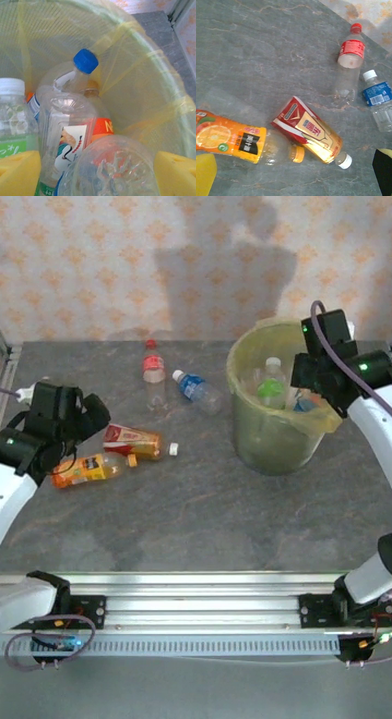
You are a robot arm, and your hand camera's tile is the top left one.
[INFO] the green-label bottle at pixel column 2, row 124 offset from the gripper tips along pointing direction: 6.0 cm
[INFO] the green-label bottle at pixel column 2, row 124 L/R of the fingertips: Left
